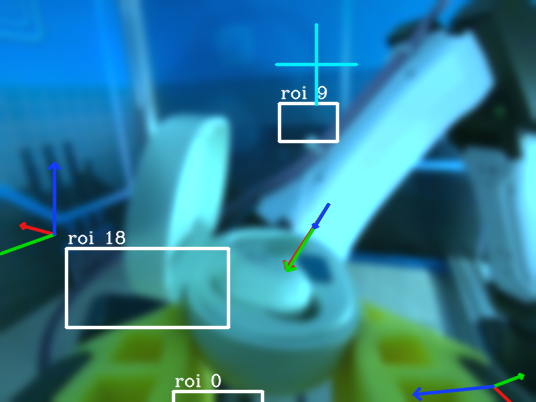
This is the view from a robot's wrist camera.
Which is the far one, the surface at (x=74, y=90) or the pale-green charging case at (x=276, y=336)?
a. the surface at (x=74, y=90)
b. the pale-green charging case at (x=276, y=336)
a.
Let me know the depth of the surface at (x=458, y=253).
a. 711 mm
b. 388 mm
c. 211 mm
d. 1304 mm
a.
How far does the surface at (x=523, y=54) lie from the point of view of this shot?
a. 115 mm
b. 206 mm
b.
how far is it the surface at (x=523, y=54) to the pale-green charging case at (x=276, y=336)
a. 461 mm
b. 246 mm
b.
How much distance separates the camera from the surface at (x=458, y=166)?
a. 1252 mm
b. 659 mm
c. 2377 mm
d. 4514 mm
b.
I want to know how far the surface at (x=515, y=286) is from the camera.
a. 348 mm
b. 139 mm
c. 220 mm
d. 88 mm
a.
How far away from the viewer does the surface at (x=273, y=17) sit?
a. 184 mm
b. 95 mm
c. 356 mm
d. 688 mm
d.
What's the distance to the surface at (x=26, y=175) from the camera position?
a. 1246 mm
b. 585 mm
b.
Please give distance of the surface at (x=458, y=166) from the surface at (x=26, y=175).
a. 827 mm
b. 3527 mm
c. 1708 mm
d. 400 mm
a.
